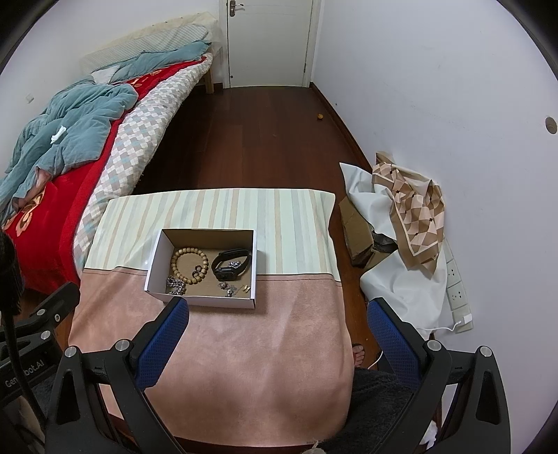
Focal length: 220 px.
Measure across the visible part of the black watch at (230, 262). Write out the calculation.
Real size ≈ 5.6 cm
Opposite edges: (229, 250), (233, 280)
Size in the image = √((233 − 229)² + (280 − 250)²) = 30 px
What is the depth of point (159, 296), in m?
0.307
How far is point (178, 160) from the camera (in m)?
1.192
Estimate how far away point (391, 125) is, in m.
0.847
